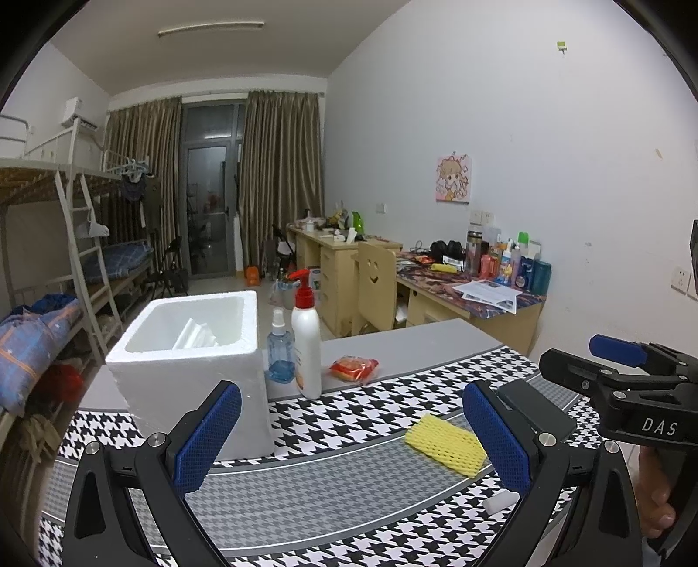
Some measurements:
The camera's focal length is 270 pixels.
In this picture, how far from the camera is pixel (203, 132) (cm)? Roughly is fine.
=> 281 centimeters
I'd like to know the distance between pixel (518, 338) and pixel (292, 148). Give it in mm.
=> 3616 millimeters
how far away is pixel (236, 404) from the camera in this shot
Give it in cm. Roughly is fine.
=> 10 centimeters
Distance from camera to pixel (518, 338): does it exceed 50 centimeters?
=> Yes
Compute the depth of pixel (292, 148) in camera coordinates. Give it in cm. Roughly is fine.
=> 328 centimeters
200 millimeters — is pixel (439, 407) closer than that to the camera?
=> No
